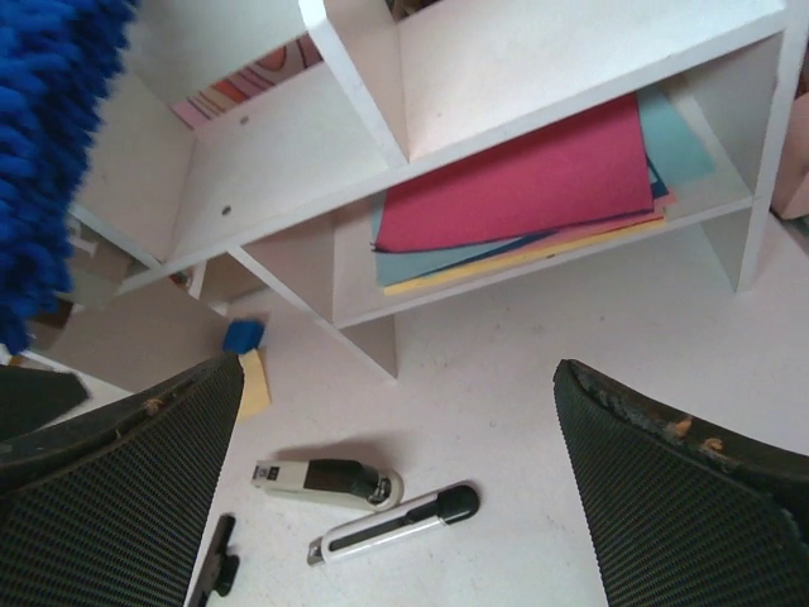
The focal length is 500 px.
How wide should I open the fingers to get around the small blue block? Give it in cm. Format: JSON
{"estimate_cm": 4.6}
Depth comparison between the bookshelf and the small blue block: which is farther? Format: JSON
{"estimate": "small blue block"}
